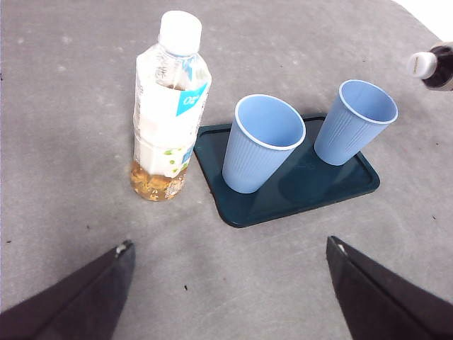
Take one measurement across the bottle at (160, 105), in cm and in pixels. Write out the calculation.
Physical size ≈ 5.8 cm
Edge pixels: (135, 104), (203, 107)
Size in the image = √((203 - 135)² + (107 - 104)²) = 68 px
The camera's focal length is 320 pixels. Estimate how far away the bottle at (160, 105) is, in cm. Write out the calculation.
Depth = focal length × physical size / size in the image = 320 × 5.8 / 68 = 27.3 cm
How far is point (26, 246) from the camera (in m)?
0.318
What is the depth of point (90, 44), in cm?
50.7
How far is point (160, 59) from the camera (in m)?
0.249
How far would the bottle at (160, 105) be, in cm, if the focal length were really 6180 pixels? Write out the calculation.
Depth = focal length × physical size / size in the image = 6180 × 5.8 / 68 = 527.1 cm
